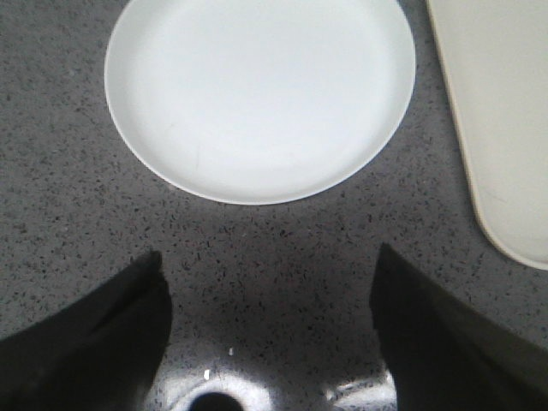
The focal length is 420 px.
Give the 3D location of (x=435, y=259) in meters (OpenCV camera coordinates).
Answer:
(0.086, 0.039, 0.226)

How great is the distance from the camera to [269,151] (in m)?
0.252

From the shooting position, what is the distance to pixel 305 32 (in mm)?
278

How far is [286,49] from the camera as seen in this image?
0.274 meters

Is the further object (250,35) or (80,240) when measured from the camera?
(250,35)

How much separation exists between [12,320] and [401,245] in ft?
0.709

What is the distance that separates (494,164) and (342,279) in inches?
4.27

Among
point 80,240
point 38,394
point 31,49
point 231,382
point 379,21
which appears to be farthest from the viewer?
point 31,49

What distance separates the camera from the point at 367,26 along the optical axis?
0.271 meters

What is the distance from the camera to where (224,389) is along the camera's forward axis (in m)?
0.213

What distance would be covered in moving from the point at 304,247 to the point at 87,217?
12.7 centimetres

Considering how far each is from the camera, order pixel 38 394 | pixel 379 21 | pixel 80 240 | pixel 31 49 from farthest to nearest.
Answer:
pixel 31 49 > pixel 379 21 > pixel 80 240 > pixel 38 394

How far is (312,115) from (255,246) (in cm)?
8.8

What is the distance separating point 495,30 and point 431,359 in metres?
0.248

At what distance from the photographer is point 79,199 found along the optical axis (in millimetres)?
251

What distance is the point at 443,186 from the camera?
239 millimetres

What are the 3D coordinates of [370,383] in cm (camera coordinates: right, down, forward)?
(4.7, 9.7, 20.9)

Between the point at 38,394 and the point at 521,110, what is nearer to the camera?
the point at 38,394

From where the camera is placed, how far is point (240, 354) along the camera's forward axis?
0.218 m

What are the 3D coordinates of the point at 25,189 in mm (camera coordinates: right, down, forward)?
(-150, 2, 255)

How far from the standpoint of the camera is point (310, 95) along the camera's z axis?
0.863ft

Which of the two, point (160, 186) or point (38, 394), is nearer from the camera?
point (38, 394)

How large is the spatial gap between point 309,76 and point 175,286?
151mm
